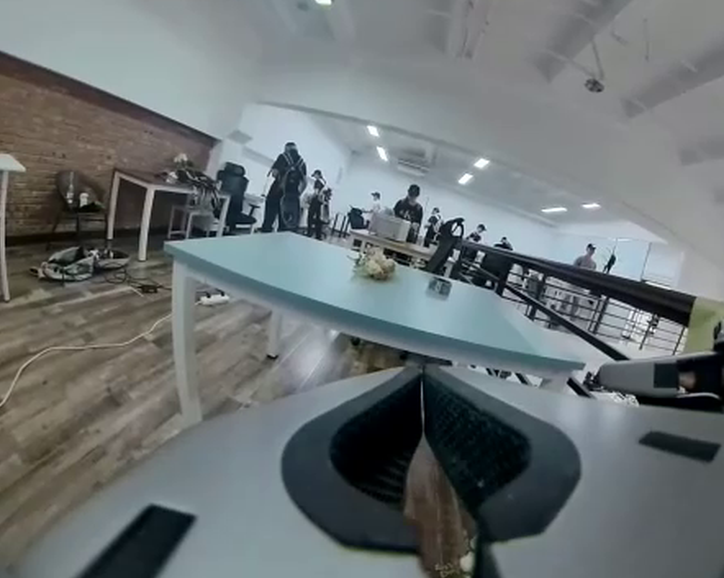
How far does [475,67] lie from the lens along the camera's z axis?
2.157 meters

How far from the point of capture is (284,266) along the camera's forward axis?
74.6 cm

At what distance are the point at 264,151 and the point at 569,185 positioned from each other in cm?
498.1

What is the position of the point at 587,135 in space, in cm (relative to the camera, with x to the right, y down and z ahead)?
(293.3, -199.8, 200.8)

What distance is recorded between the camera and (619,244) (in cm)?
374.2

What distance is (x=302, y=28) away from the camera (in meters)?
2.392

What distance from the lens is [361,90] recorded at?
2601mm

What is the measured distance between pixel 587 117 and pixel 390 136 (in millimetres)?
3843

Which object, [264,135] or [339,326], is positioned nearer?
[339,326]

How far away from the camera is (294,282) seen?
63.4 cm

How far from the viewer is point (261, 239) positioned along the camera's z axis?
99.0 cm

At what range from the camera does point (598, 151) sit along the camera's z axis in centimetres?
202.3

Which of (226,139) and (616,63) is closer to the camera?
(616,63)

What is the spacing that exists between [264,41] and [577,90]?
4639 millimetres

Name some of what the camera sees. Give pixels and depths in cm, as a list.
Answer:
- tape (441, 289): 89.2 cm

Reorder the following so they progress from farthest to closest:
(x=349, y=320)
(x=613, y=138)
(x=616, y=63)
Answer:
(x=613, y=138)
(x=616, y=63)
(x=349, y=320)

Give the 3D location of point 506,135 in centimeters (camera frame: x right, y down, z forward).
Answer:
(173.7, -189.2, 232.0)

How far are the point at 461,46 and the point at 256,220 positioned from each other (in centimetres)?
371.5
